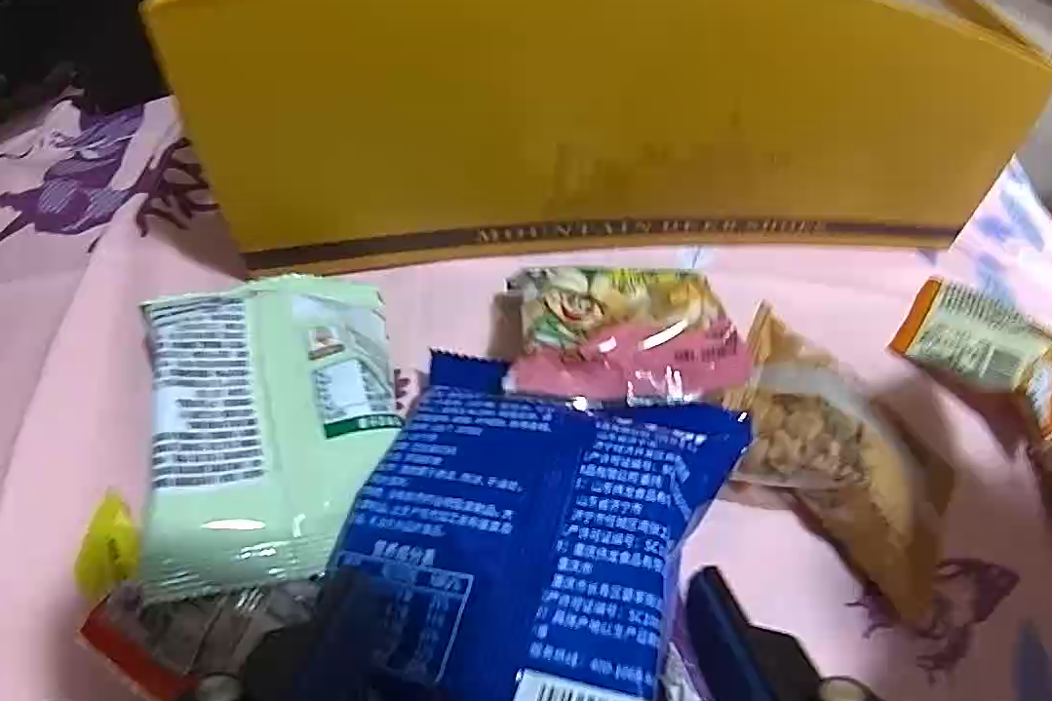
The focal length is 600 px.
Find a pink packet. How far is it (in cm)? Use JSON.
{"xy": [625, 337], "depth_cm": 15.3}
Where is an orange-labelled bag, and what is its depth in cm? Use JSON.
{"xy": [1005, 357], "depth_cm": 17.9}
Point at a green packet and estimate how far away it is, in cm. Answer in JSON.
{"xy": [254, 425], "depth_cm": 14.7}
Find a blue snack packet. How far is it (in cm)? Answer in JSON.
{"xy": [537, 542], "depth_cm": 12.1}
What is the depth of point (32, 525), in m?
0.149
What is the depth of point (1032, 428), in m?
0.174
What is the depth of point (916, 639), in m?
0.152
